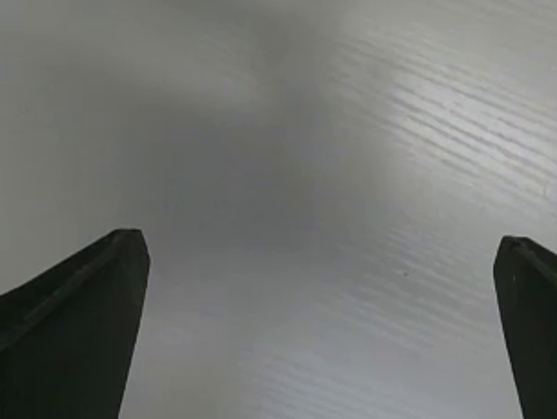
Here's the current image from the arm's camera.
Q: Give me the range from the camera to the spot at [208, 168]. Use a full sentence.
A: The spot at [208, 168] has a depth from the camera of 26.3 cm.
Q: Compute the depth of the spot at [206, 95] in camera coordinates. Use a full sentence.
A: The spot at [206, 95] has a depth from the camera of 25.7 cm.
Q: I'd like the distance from the camera to the spot at [354, 245]. Use a full sentence.
A: The camera is separated from the spot at [354, 245] by 26.9 cm.
Q: Is the spot at [541, 301] at a shallower depth than the spot at [173, 97]? (yes/no)
A: yes
Q: How far apart are the spot at [173, 97] and the spot at [541, 301] in real space, point to point? Use a full sentence.
A: The spot at [173, 97] and the spot at [541, 301] sit about 17.2 cm from each other.
